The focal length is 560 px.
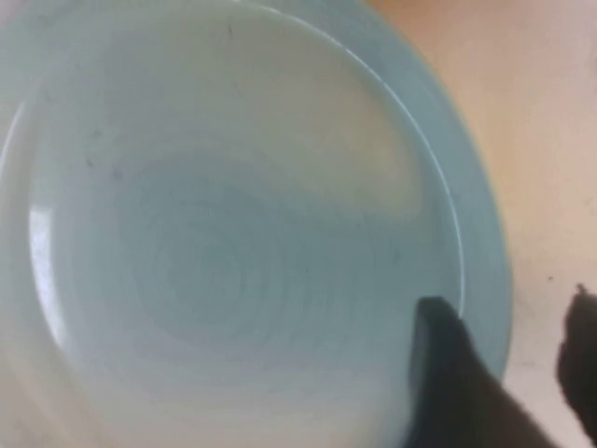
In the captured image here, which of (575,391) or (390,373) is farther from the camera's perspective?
(390,373)

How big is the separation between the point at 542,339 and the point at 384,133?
0.073m

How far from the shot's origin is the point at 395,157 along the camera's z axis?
0.542ft

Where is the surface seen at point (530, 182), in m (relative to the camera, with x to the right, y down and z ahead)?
(0.065, -0.013, 0.155)

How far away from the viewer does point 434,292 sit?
0.164 metres

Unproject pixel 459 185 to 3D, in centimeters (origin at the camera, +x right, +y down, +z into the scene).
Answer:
(4.8, -1.3, 16.1)

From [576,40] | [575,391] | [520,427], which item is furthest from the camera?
[576,40]

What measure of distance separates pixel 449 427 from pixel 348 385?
10.7 cm

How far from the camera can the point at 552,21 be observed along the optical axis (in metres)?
0.148

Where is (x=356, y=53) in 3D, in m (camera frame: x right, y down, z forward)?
(0.019, -0.052, 0.166)

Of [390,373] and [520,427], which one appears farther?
[390,373]

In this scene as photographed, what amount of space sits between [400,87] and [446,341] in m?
0.093

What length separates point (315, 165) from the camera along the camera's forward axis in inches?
6.76

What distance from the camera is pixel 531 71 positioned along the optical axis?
151mm

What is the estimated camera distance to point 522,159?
0.155 metres

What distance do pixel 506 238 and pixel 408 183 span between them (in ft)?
0.103

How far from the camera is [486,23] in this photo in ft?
0.506

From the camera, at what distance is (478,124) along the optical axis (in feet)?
0.517

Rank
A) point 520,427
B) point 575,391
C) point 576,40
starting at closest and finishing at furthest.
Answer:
point 520,427, point 575,391, point 576,40

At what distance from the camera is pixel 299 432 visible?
18.2cm

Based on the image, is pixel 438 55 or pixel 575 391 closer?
pixel 575 391

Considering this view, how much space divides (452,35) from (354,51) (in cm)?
2.8

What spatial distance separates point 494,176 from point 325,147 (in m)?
0.049
